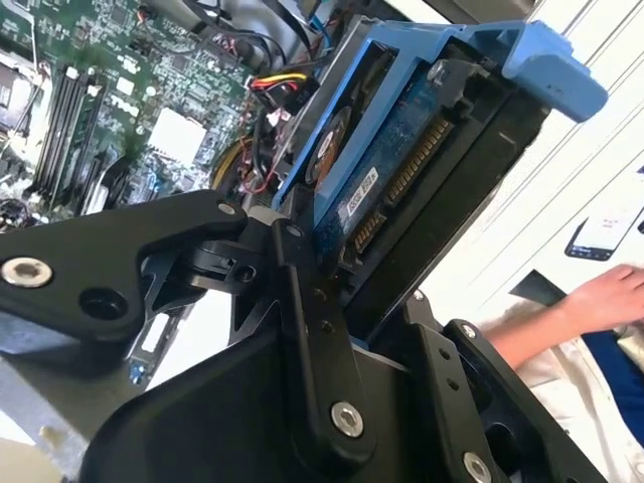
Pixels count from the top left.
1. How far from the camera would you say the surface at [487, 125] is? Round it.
About 9 centimeters.
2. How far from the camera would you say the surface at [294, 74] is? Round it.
About 22 centimeters.
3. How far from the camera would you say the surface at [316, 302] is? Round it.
About 9 centimeters.
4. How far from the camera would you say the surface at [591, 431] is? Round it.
About 62 centimeters.
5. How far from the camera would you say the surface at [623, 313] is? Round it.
About 65 centimeters.
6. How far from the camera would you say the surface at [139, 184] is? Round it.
About 42 centimeters.
